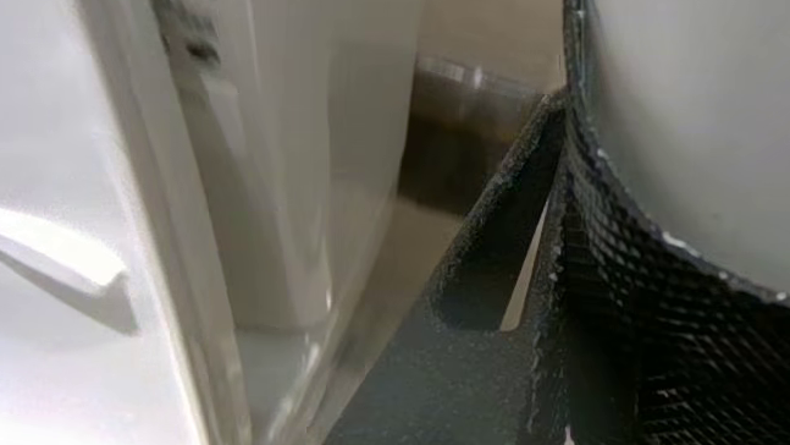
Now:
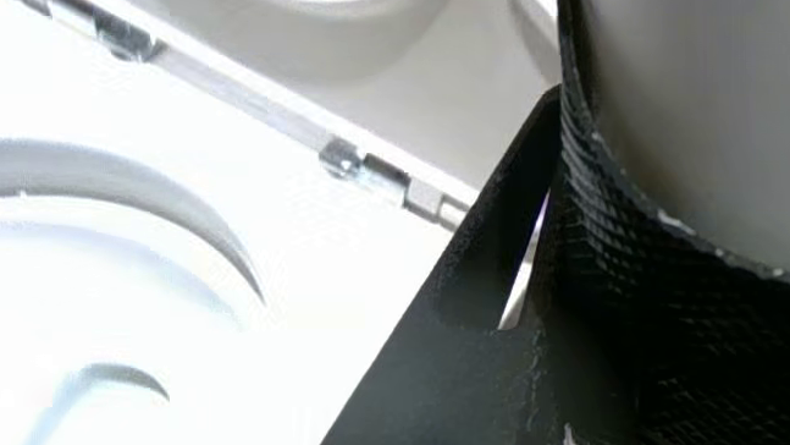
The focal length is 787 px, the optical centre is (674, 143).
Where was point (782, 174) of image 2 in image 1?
moved
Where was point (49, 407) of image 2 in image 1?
out of view
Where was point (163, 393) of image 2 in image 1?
out of view
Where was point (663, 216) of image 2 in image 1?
on the gripper
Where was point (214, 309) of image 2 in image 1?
out of view
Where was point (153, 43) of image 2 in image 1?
out of view
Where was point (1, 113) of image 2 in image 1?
out of view
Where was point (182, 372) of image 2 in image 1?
out of view
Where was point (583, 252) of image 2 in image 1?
on the gripper
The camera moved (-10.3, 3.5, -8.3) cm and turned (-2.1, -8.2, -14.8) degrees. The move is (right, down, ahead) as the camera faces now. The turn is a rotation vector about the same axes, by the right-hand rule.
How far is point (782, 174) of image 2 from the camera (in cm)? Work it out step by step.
Same point in image 1: it moved, so can't triangulate
Depth by eye ≈ 6.1 cm
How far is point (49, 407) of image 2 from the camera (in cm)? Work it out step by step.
Same point in image 1: out of view, so can't triangulate
Depth by eye ≈ 52.2 cm
